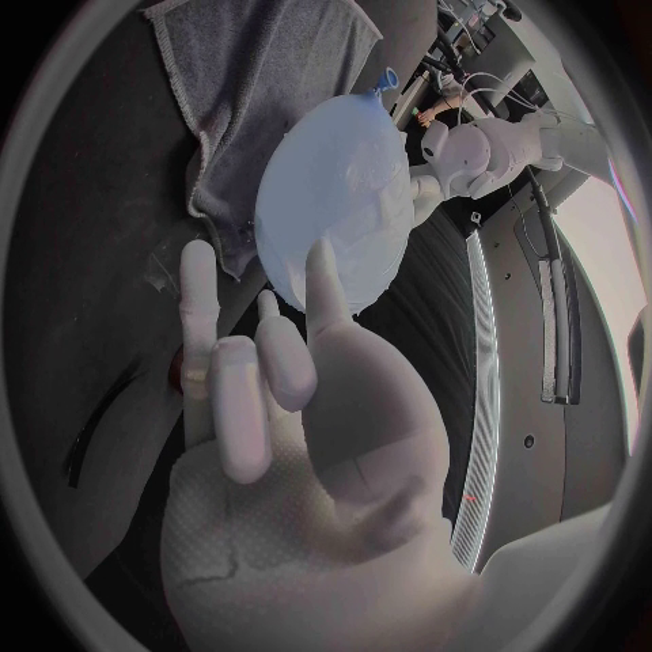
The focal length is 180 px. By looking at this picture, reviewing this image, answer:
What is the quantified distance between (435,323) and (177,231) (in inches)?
52.73

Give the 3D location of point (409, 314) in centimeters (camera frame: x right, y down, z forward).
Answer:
(53.6, -5.0, 102.8)

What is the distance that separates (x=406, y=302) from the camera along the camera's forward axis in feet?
3.455

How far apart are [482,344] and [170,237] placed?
1891 mm

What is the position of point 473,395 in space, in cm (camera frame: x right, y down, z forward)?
(115.6, 43.2, 106.1)

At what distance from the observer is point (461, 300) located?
4.465ft

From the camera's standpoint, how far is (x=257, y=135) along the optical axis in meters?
0.122

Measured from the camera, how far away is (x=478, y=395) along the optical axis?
3.394 feet

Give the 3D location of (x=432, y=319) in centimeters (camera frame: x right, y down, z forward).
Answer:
(75.8, -2.7, 110.4)

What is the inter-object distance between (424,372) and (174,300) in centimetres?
110.3

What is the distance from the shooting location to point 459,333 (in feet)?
3.934

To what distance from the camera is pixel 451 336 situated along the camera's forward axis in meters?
1.143

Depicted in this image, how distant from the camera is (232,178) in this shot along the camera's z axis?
0.131 meters

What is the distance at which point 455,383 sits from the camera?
1.019m

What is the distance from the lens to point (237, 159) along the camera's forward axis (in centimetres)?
12.1

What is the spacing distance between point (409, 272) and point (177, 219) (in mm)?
1300
